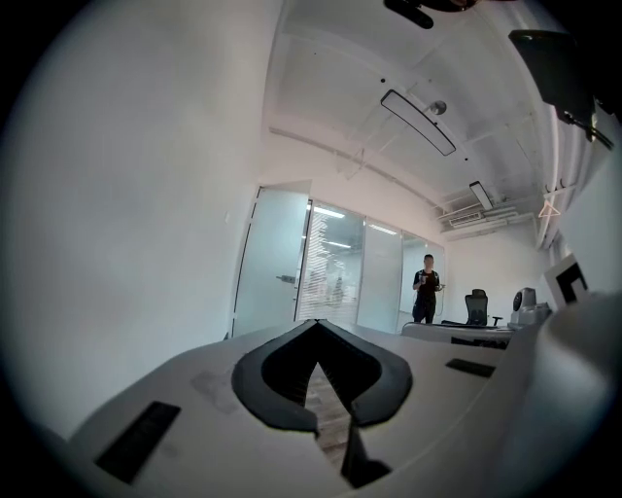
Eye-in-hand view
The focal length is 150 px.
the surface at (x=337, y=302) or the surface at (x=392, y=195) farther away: surface at (x=392, y=195)
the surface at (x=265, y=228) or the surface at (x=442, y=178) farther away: surface at (x=442, y=178)
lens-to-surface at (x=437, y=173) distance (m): 2.32
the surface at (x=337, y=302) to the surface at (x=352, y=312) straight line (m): 0.36
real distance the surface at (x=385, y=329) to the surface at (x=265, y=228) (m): 2.84
